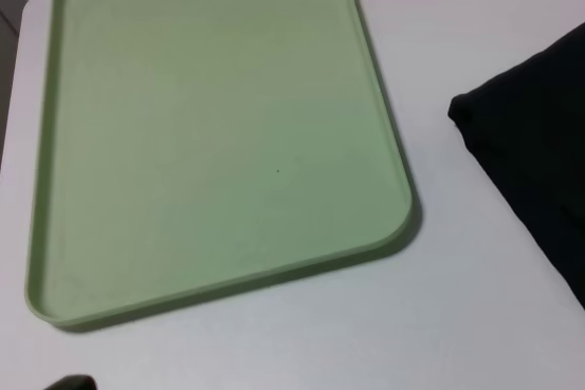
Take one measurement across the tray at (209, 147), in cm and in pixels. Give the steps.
True size: about 27.7 cm
Opposite edges: (38, 165), (406, 165)
Size in pixels = 406 - 38 = 368 px
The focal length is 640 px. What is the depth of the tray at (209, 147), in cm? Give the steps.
Depth = focal length * true size / size in pixels = 640 * 27.7 / 368 = 48.2 cm
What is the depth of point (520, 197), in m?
0.406
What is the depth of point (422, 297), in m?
0.392
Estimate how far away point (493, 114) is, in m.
0.417
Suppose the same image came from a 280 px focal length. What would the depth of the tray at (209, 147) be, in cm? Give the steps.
Depth = focal length * true size / size in pixels = 280 * 27.7 / 368 = 21.1 cm
